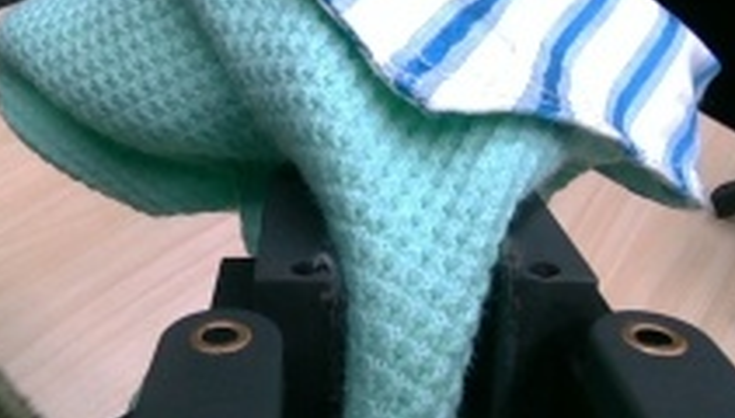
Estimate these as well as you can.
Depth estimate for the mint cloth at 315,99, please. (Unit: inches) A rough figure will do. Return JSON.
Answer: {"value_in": 3}
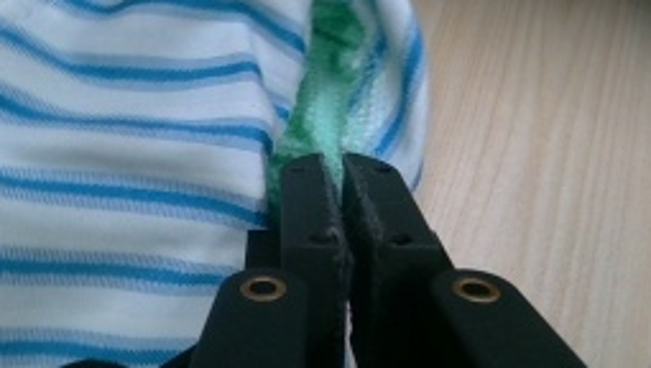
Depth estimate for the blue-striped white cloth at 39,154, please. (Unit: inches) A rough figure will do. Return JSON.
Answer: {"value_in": 4}
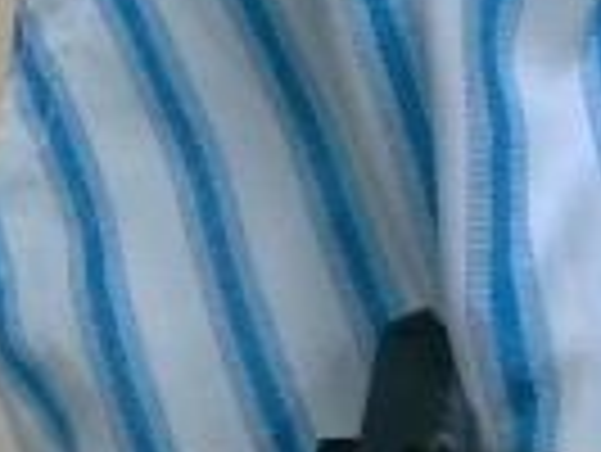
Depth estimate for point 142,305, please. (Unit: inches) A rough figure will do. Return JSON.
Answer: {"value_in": 5}
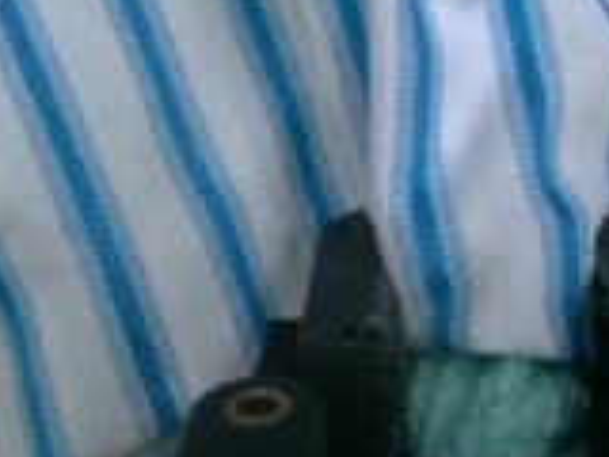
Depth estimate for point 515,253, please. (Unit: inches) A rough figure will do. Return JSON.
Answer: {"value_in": 3}
